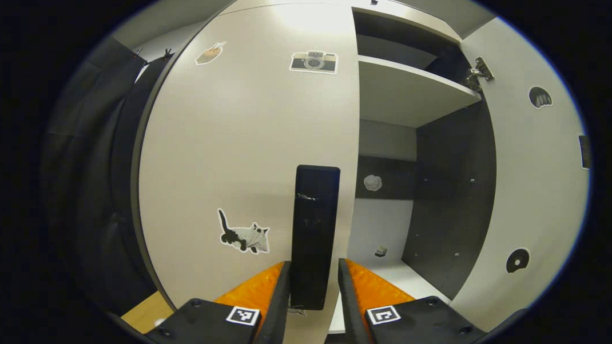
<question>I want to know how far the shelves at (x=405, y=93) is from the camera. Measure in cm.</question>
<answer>26.7</answer>
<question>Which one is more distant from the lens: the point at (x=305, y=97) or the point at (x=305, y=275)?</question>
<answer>point at (x=305, y=97)</answer>
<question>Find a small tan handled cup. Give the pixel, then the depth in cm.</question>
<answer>Not in this picture</answer>
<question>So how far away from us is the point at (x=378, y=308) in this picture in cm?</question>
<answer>6.2</answer>
